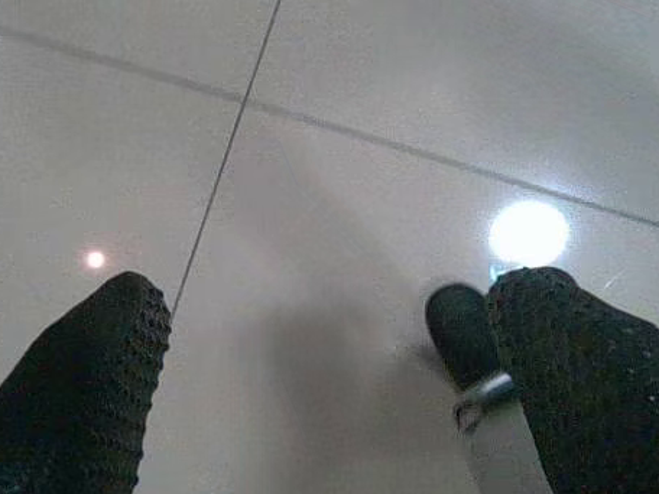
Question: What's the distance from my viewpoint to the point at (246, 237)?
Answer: 62.3 centimeters.

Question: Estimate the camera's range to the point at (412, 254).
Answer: 60.1 centimeters.

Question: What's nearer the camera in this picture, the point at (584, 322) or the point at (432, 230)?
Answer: The point at (584, 322).

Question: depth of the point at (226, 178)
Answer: 62.8 centimeters.

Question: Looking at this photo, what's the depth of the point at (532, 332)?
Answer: 9.0 centimeters.

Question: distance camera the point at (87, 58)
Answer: 66.3 centimeters.

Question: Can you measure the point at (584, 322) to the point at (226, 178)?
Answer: 57.4 centimeters.

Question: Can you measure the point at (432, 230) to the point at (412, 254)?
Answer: 3.2 centimeters.

